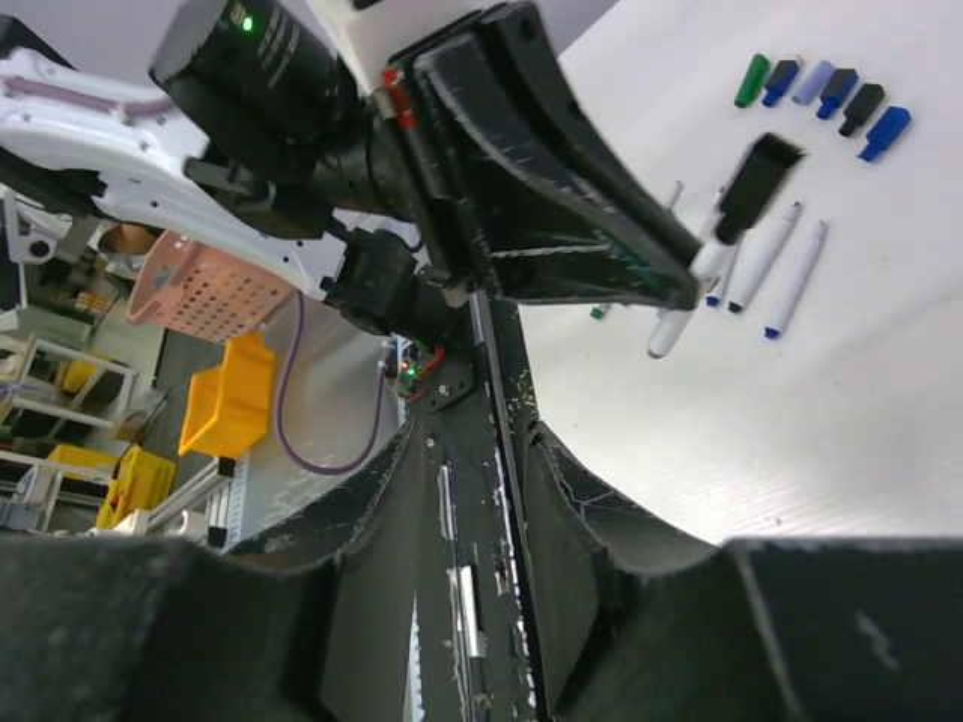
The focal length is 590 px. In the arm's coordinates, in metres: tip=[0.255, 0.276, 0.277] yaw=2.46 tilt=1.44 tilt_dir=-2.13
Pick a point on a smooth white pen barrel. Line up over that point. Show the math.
Smooth white pen barrel: at (798, 282)
Going straight down, the gripper lands at: (797, 565)
Offset right in the picture: about 0.044 m
Offset up in the picture: about 0.171 m
Picture right, in the arm's axes = (cos(yaw), sin(yaw)) = (cos(2.46), sin(2.46)) = (-0.777, 0.630)
Picture up, in the arm's axes = (-sin(yaw), cos(yaw)) = (-0.630, -0.777)
Move = offset right * picture right + offset up * picture up = 0.044 * (-0.777, 0.630) + 0.171 * (-0.630, -0.777) = (-0.142, -0.105) m
New position = tip + move = (0.255, 0.276) + (-0.142, -0.105) = (0.113, 0.171) m
Length of the move = sqrt((-0.142)^2 + (-0.105)^2) = 0.177 m
Lined up to begin with (within 0.02 m)? 0.177 >= 0.02, so no
